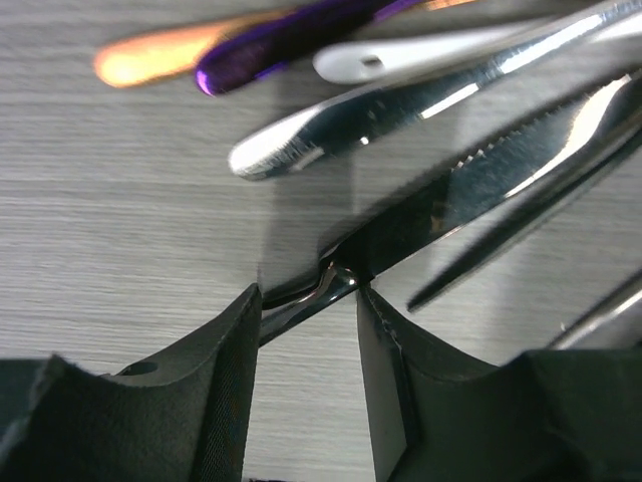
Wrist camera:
Q: Which one is farther, camera-wise: the spot at (x=248, y=213) or the spot at (x=414, y=445)?
(A) the spot at (x=414, y=445)
(B) the spot at (x=248, y=213)
A: (B) the spot at (x=248, y=213)
Q: how far away is the dark knife at pixel (x=472, y=186) from the camera in this shot
(A) 106 centimeters
(B) 24 centimeters
(C) 50 centimeters
(D) 11 centimeters
A: (D) 11 centimeters
Q: how about the spot at (x=596, y=110), is it farther than 6 centimeters from the camera
(A) Yes
(B) No
A: (A) Yes
Q: Compute the depth difference, the spot at (x=239, y=155) minus the spot at (x=424, y=358).
(A) 2 centimeters
(B) 4 centimeters
A: (B) 4 centimeters
Q: So how far away from us is the spot at (x=555, y=22) in this picture?
(A) 9 centimeters
(B) 5 centimeters
(C) 3 centimeters
A: (A) 9 centimeters
Q: distance from camera to the spot at (x=232, y=451)?
(A) 9 centimeters
(B) 4 centimeters
(C) 17 centimeters
(D) 34 centimeters
A: (A) 9 centimeters
